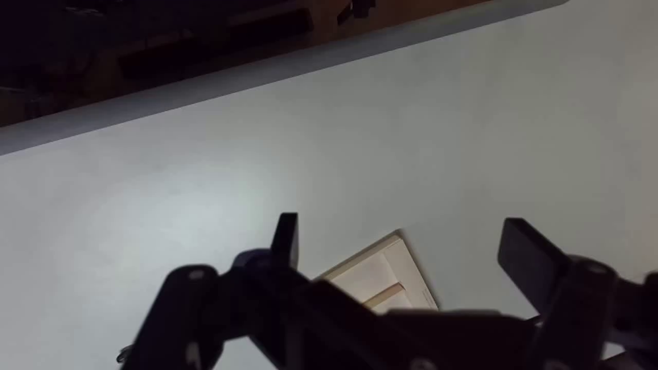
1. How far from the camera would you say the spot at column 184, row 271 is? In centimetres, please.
10.6
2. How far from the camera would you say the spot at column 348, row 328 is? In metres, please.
0.082
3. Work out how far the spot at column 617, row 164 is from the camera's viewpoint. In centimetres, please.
72.6
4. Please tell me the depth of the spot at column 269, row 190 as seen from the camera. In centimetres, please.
58.5
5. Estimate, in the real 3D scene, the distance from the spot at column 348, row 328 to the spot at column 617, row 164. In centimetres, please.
84.7
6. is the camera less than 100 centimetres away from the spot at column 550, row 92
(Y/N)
Y
